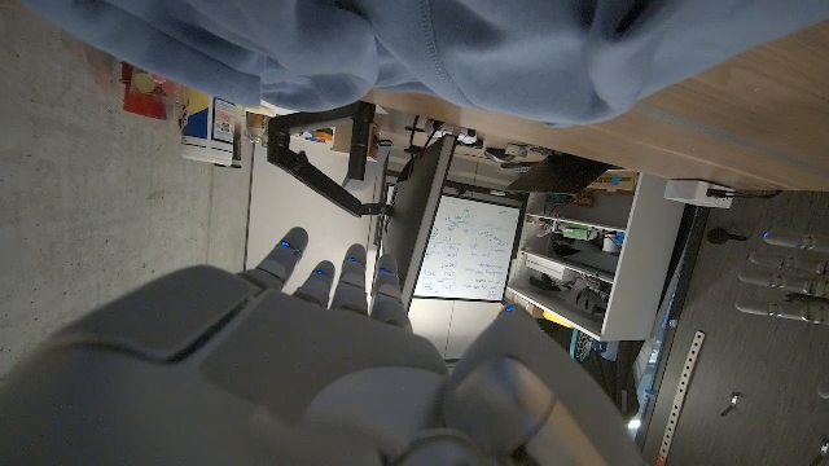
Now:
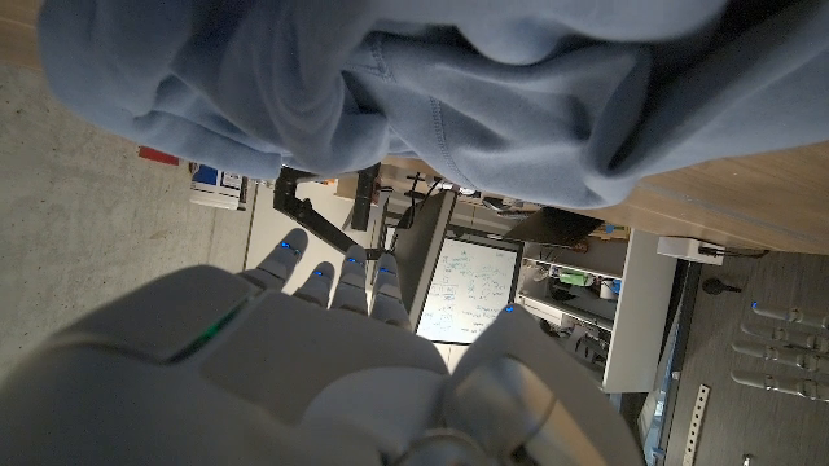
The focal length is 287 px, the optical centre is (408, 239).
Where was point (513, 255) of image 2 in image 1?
[516, 212]
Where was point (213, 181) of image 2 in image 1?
[203, 135]
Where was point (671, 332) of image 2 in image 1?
[672, 281]
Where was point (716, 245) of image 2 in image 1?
[726, 187]
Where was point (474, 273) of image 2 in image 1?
[477, 231]
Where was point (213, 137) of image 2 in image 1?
[179, 48]
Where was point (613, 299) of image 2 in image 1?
[615, 252]
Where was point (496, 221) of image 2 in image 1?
[501, 179]
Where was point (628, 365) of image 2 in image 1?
[627, 315]
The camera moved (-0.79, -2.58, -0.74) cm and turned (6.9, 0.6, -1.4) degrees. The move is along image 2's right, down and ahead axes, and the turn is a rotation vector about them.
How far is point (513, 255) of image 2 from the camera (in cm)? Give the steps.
Same point in image 1: (516, 212)
Lens distortion: small
Corrected for the turn = (516, 212) rotated by (-6.9, -0.6, 1.4) degrees = (512, 249)
Disparity in y = 249 − 255 = -6 px, too small to triangulate
Depth ≈ 244.7 cm
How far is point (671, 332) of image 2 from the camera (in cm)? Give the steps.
Same point in image 1: (672, 281)
Lens distortion: small
Corrected for the turn = (672, 281) rotated by (-6.9, -0.6, 1.4) degrees = (672, 323)
Disparity in y = 323 − 332 = -9 px, too small to triangulate
Depth ≈ 169.4 cm
